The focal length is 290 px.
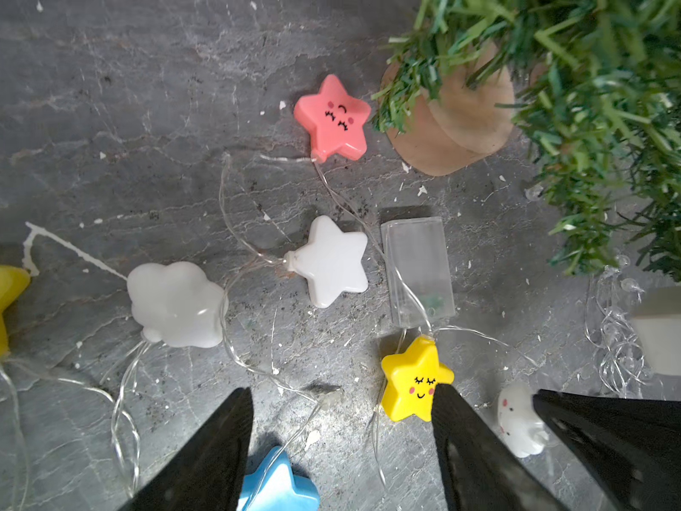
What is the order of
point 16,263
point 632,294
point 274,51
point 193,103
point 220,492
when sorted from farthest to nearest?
point 632,294
point 274,51
point 193,103
point 16,263
point 220,492

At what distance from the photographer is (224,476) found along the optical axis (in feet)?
0.237

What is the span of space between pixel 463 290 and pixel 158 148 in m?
0.257

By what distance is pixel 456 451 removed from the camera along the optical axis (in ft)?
0.243

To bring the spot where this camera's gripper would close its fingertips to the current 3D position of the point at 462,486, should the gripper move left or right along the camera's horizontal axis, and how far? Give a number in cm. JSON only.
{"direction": "right", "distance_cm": 2.9}

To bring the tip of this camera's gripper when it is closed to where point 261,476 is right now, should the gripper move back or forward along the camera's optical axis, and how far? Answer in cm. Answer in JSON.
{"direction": "forward", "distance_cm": 7.0}

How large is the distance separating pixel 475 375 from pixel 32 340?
0.303 m

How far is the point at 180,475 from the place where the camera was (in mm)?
59

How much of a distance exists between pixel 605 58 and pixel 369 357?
19.6 centimetres

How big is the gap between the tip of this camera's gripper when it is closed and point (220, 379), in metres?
0.110

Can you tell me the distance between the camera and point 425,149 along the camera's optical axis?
0.224m

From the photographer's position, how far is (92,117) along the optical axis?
0.516 ft

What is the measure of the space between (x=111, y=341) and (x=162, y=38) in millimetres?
170

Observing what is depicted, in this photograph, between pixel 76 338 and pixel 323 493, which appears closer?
pixel 76 338

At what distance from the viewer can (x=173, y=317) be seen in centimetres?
15.0

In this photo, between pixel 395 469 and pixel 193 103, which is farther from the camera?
pixel 395 469

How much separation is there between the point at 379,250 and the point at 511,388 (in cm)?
17.5

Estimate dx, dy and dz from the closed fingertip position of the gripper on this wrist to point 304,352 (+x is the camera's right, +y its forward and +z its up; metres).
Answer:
(-0.026, 0.101, -0.015)

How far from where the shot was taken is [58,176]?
15.0cm

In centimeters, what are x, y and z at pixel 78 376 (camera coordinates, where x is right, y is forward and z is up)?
(-13.3, 14.9, -5.7)

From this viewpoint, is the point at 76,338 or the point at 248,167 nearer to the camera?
the point at 76,338

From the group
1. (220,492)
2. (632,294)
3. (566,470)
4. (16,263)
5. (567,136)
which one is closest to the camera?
(220,492)

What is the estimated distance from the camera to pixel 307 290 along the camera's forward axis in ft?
0.664

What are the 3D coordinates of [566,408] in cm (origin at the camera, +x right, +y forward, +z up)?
(14.2, 18.1, -8.9)

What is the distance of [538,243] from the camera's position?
1.031 feet

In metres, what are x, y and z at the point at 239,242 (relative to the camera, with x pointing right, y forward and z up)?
(-0.065, 0.185, 0.008)

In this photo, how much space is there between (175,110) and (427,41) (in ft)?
0.495
